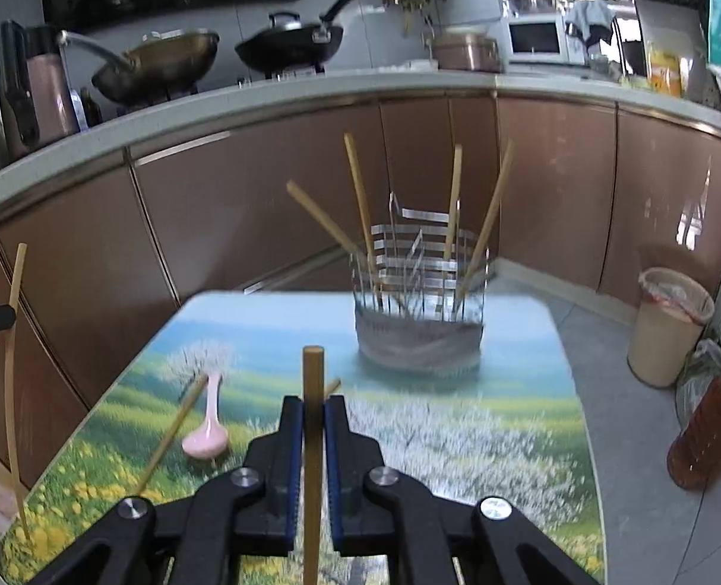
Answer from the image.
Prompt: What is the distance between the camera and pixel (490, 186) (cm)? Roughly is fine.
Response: 122 centimeters.

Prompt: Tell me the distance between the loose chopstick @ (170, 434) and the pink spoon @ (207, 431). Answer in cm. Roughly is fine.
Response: 6 centimeters.

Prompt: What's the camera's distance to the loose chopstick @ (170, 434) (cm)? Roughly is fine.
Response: 34 centimeters.

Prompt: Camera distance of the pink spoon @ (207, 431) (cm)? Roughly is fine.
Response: 33 centimeters.

